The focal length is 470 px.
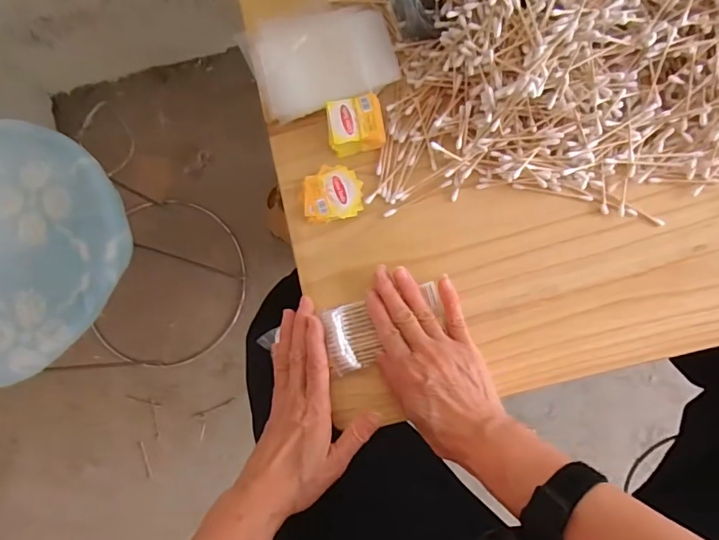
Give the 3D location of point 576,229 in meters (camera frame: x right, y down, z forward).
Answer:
(0.194, -0.036, 0.417)

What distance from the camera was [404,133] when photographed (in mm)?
435

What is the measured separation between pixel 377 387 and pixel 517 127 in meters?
0.26

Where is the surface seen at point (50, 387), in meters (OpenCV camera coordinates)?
(-0.612, 0.233, 0.926)

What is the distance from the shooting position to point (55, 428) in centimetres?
93.3

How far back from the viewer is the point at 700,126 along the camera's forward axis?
40.3 cm

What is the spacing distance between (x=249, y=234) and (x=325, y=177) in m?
0.56

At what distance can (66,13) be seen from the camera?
78.7 centimetres

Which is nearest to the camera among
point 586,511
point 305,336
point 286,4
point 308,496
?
point 586,511

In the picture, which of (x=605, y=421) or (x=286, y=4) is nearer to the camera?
(x=286, y=4)

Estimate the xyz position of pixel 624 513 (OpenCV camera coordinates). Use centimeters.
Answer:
(15.0, 13.8, 26.5)

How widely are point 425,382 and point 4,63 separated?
982 mm

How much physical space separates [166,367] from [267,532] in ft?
2.17

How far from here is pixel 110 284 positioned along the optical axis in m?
0.54

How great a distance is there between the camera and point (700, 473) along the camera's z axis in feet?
1.43

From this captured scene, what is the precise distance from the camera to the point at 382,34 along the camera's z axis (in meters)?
0.42

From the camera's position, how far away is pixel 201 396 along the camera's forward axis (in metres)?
0.91

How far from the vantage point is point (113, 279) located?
1.780ft

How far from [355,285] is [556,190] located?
20.0 cm

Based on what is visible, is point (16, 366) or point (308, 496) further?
point (16, 366)

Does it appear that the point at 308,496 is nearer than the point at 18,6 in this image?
Yes

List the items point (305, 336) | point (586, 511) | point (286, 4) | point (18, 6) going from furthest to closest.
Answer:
point (18, 6) > point (286, 4) > point (305, 336) > point (586, 511)

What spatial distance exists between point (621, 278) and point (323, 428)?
0.28 meters
